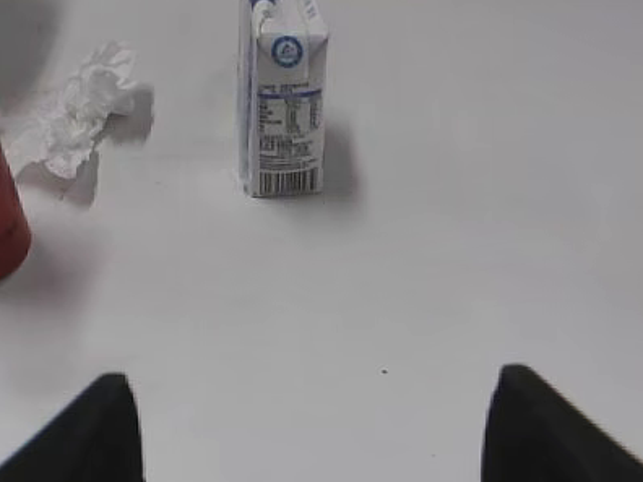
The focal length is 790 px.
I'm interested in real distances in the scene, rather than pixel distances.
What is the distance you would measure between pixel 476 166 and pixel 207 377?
0.20 metres

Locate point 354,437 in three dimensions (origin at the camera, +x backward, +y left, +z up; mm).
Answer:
(-343, -14, -85)

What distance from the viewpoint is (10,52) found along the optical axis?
0.49 metres

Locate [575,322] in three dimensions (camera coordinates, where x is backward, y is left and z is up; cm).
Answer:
(-39.3, -12.6, -4.0)

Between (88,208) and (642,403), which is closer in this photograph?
(642,403)

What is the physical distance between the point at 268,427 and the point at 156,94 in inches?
8.92

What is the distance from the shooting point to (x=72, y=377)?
0.35 m

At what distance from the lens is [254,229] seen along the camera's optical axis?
1.364 ft

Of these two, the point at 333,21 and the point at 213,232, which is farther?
the point at 333,21

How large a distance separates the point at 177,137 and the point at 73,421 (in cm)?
36.8

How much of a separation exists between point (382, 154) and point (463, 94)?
78mm

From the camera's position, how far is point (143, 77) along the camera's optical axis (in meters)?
0.49

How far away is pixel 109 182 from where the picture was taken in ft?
1.41

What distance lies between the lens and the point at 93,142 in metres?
0.45

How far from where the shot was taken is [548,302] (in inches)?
15.70

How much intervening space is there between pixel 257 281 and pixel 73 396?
0.334ft

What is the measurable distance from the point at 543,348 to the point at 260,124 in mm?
174

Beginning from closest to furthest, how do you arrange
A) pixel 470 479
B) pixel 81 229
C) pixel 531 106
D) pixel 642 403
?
pixel 470 479, pixel 642 403, pixel 81 229, pixel 531 106

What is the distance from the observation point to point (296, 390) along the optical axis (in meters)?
0.36

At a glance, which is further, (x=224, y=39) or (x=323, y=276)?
(x=224, y=39)

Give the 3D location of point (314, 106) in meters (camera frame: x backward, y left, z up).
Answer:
(-0.384, 0.003, 0.065)

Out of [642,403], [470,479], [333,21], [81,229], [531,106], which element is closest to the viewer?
[470,479]

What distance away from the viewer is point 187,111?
47.0cm
